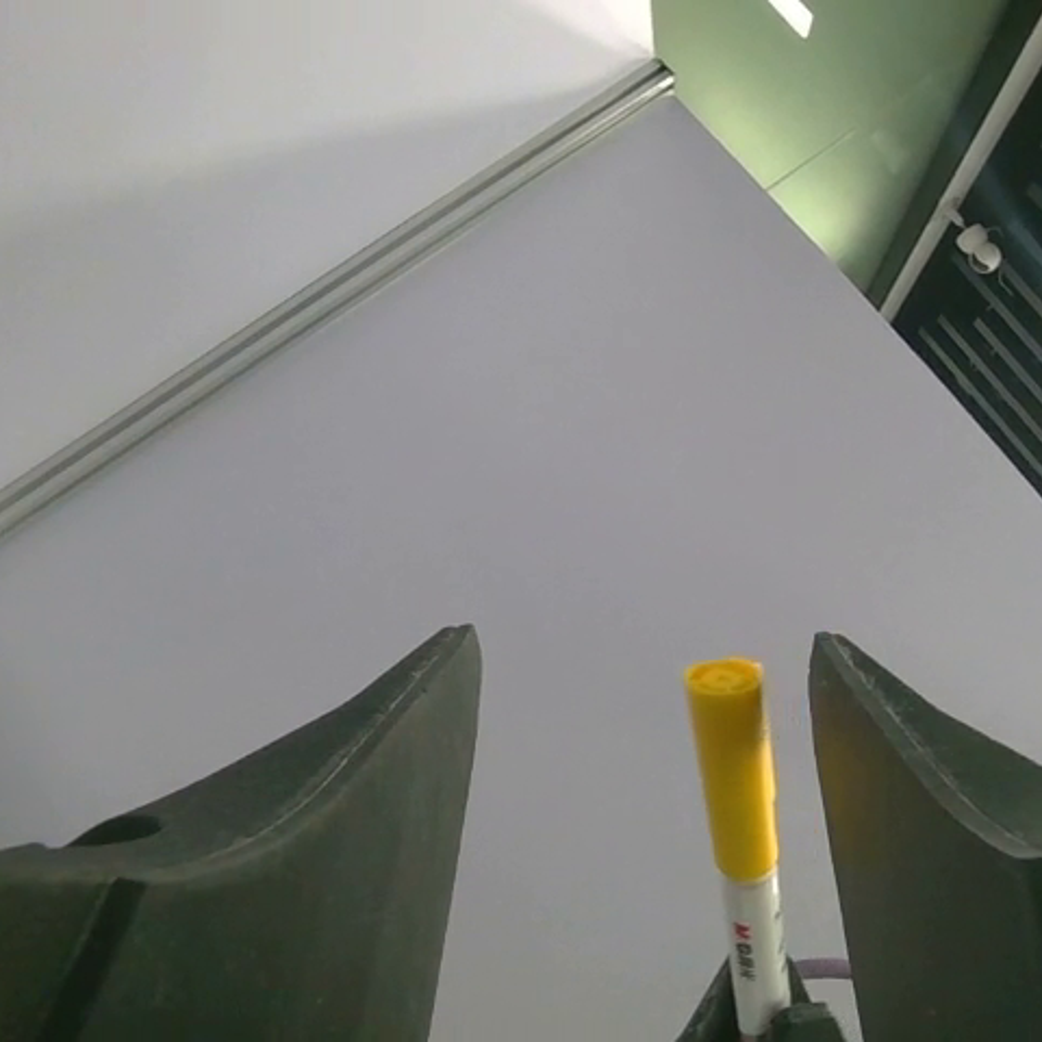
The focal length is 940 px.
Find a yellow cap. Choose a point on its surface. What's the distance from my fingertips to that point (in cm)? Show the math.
Where the fingertips would meet: pixel (648, 648), depth ≈ 14.9 cm
Yellow cap: pixel (717, 682), depth ≈ 14.2 cm
Ahead = object depth - fingertip depth = 14.2 - 14.9 = -0.7 cm
Right of the fingertips ≈ 1.1 cm
Down from the fingertips ≈ 0.4 cm
Straight-line distance = sqrt(ahead^2 + right^2 + down^2) = sqrt((-0.7)^2 + 1.1^2 + 0.4^2) = 1.4 cm
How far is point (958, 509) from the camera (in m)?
0.902
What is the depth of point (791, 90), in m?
1.771
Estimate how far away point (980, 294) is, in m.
2.861
